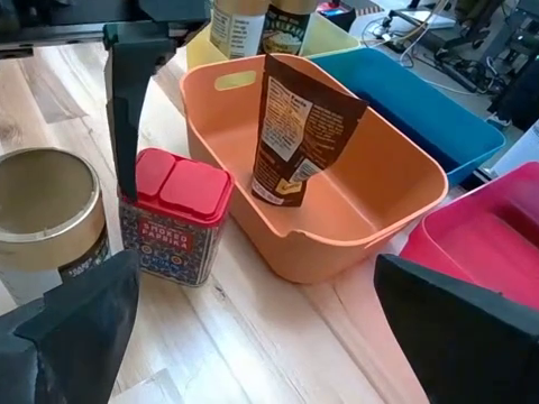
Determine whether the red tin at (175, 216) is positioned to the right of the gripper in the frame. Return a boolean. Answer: False
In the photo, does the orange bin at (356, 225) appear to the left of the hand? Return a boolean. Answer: False
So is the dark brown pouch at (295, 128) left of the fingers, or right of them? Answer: Right
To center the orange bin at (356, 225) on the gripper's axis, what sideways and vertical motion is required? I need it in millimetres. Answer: 104 millimetres to the right, 76 millimetres down
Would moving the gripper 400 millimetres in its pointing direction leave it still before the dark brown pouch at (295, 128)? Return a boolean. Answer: False
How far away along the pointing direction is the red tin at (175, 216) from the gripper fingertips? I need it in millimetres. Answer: About 97 millimetres
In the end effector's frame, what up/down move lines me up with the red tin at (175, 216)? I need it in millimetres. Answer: 24 millimetres down
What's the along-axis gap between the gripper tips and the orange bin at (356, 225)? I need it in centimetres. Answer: About 20.2 centimetres
